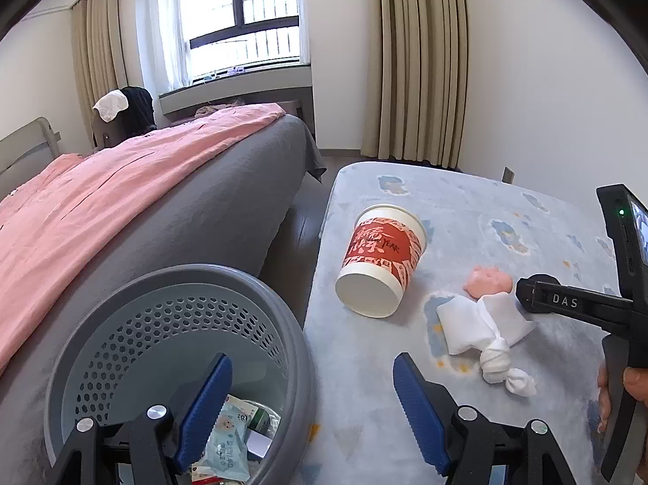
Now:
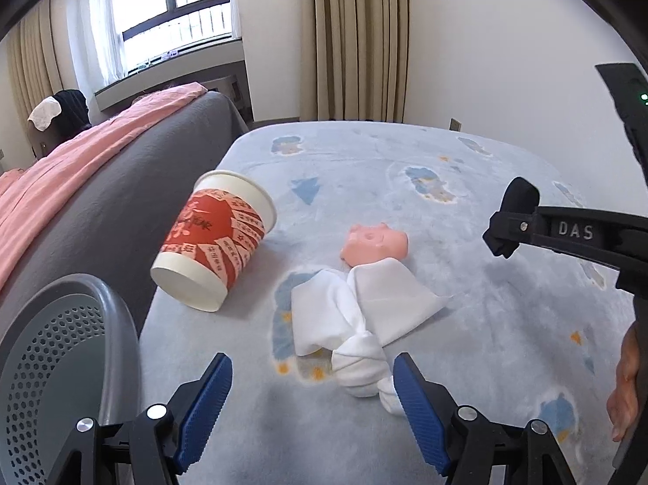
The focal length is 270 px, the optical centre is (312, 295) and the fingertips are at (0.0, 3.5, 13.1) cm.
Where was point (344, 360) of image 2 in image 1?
[492, 355]
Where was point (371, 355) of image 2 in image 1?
[508, 352]
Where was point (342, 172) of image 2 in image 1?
[446, 218]
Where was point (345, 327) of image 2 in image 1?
[491, 333]
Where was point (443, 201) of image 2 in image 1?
[521, 252]
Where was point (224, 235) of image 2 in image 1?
[407, 258]
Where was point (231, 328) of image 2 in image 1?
[396, 333]
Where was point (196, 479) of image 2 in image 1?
[378, 453]
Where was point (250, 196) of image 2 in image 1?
[416, 231]
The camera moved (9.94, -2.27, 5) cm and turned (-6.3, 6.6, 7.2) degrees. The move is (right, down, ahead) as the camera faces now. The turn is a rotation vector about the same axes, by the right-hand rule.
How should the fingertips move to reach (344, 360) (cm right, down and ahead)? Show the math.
Same point in image 1: (492, 355)
Lens distortion: too large to triangulate
Estimated depth ≈ 12.7 cm
Right of the camera = (x - centre x) × depth / focal length = (344 - 312) × 12.7 / 270 = 1.5 cm
Down from the camera = (y - centre y) × depth / focal length = (360 - 295) × 12.7 / 270 = 3.1 cm
From the fingertips = (right, down, depth) - fingertips = (1.5, 3.1, 12.7) - (0.0, 3.5, 13.1) = (1.5, -0.4, -0.4) cm
Would the fingertips close on that exact spot? yes
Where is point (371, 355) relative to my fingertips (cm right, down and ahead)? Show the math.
Same point in image 1: (508, 352)
Lens distortion: too large to triangulate
Estimated depth ≈ 12.6 cm
Right of the camera ≈ 2.9 cm
Down from the camera ≈ 2.9 cm
From the fingertips = (right, down, depth) - fingertips = (2.9, 2.9, 12.6) - (0.0, 3.5, 13.1) = (2.9, -0.6, -0.5) cm
Would the fingertips close on that exact spot? maybe
